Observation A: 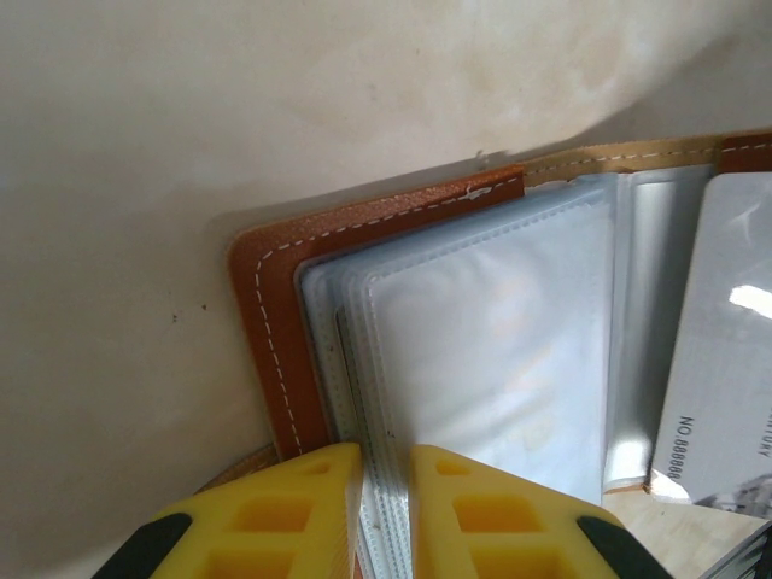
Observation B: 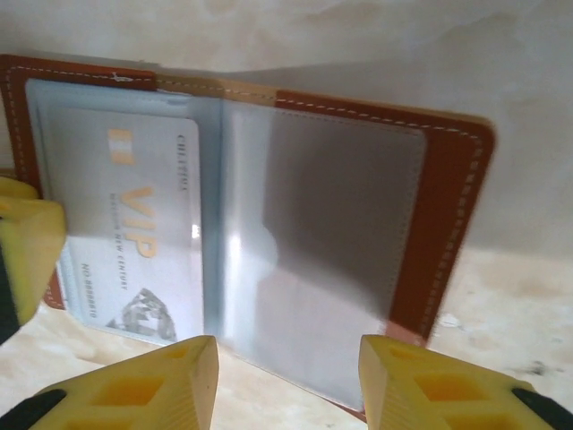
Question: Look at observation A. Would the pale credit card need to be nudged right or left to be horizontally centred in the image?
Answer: left

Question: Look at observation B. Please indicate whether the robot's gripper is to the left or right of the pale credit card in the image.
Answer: right

